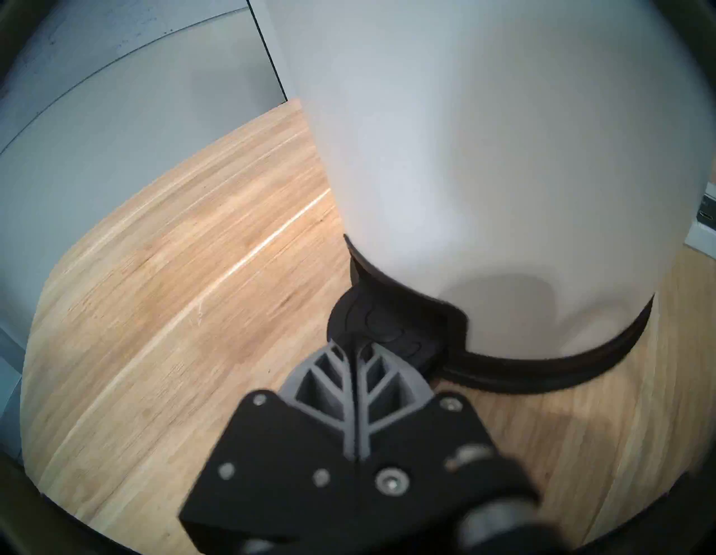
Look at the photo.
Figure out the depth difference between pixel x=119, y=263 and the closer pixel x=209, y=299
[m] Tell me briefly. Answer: Looks like 0.10 m.
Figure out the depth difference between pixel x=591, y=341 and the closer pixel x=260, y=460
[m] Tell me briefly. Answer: Looks like 0.04 m.
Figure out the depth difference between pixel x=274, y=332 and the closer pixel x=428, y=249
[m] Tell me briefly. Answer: Looks like 0.08 m.
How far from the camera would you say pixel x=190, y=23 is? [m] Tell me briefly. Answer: 1.26 m.
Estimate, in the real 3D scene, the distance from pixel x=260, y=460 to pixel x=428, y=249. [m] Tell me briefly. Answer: My estimate is 0.07 m.
